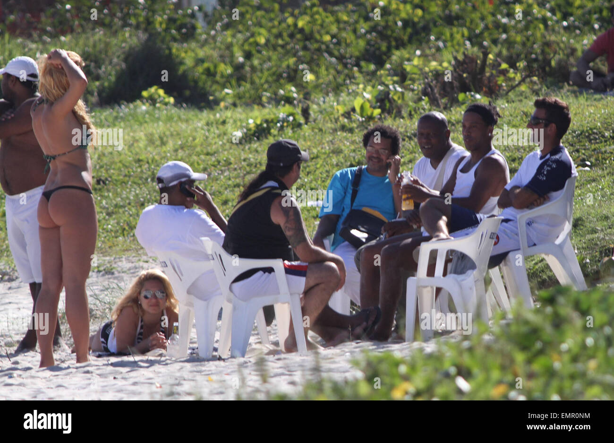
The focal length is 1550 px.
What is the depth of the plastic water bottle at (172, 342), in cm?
1037.5
